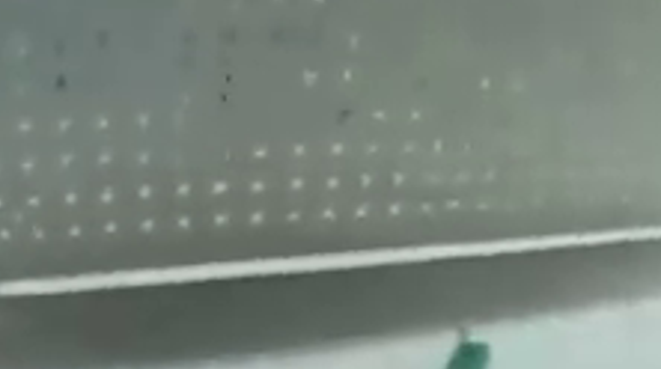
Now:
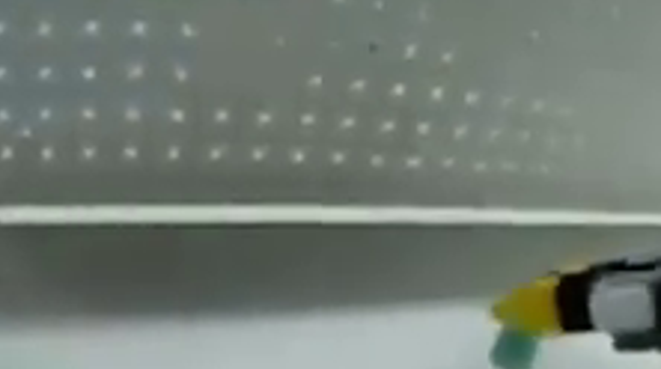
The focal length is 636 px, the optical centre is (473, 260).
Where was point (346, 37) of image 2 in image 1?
[292, 105]
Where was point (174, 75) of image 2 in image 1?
[138, 160]
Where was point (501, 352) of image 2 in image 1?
out of view
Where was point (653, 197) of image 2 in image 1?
[611, 218]
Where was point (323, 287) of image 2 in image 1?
[296, 331]
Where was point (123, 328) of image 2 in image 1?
out of view
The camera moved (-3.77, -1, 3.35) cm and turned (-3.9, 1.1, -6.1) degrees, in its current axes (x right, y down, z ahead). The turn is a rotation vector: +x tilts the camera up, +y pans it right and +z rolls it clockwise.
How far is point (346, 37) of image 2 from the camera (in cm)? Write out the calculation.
Match in image 1: (292, 105)
Lens distortion: too large to triangulate
Depth: about 33.2 cm
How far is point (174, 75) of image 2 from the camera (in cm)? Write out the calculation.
Match in image 1: (138, 160)
Lens distortion: too large to triangulate
Depth: about 30.4 cm
